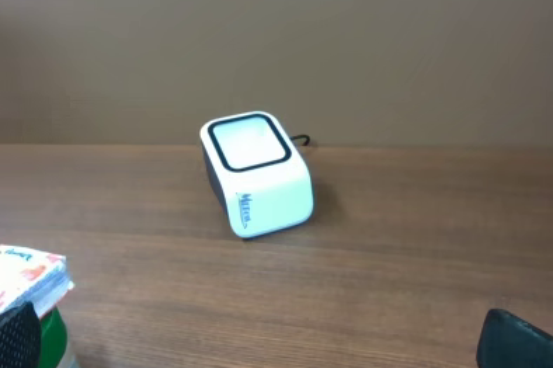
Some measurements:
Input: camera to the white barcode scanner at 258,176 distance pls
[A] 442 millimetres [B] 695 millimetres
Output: A
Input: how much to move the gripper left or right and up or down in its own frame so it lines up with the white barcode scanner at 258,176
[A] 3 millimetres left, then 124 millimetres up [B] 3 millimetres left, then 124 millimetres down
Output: B
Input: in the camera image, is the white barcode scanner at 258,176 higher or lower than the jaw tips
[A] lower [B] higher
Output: B
